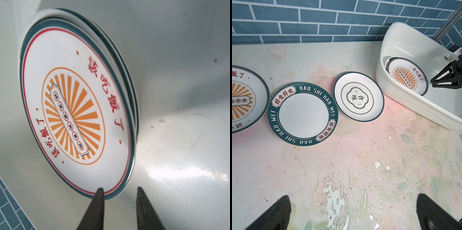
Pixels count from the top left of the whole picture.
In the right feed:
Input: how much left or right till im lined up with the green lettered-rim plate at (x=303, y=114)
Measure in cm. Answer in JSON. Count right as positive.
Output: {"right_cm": -14.1}
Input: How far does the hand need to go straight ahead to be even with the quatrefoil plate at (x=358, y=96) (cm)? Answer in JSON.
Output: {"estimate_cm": 37.1}
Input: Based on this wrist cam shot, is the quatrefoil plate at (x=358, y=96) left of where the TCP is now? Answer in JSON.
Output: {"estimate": false}
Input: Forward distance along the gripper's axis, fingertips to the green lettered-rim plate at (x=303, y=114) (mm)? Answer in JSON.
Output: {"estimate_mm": 273}
